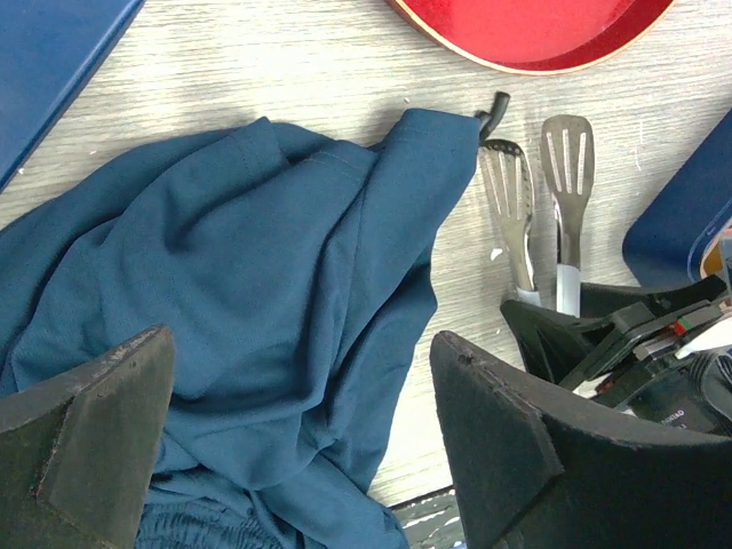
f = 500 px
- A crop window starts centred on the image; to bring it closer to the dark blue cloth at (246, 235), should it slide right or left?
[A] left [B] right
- [A] left
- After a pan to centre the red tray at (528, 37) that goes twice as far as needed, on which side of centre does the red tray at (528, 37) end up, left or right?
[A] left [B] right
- [A] left
